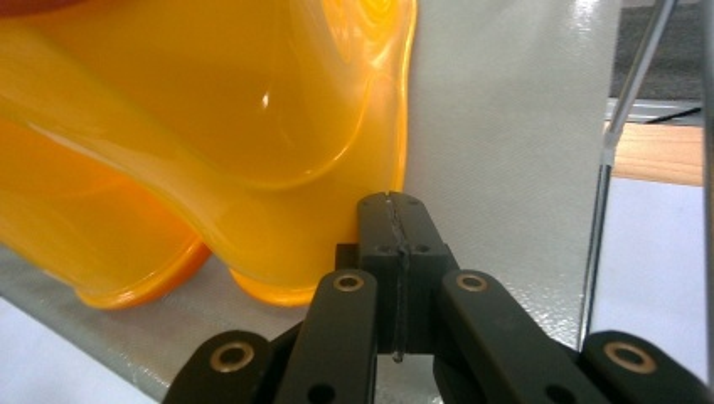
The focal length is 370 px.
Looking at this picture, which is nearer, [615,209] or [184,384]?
[184,384]

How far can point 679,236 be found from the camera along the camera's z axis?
25.9 centimetres

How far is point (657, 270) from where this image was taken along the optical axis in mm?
253

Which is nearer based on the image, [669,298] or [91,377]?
[669,298]

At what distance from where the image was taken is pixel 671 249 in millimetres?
257

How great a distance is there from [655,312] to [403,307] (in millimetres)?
254

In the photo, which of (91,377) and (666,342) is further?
(91,377)

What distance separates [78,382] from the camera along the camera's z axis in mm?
352

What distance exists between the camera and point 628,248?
26.5cm

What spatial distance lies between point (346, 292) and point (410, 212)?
0.044 meters

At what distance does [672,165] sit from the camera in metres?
0.296

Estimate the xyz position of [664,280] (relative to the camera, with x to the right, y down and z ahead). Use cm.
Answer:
(21.1, 5.4, 24.9)

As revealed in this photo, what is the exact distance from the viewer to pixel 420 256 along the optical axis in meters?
0.080

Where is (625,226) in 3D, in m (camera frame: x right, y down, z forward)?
(0.203, 0.019, 0.273)

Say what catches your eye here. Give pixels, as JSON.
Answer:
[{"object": "boot", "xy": [253, 169]}]

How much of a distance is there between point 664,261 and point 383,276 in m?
0.274

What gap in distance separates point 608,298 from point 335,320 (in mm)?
267

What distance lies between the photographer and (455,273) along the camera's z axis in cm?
7.5
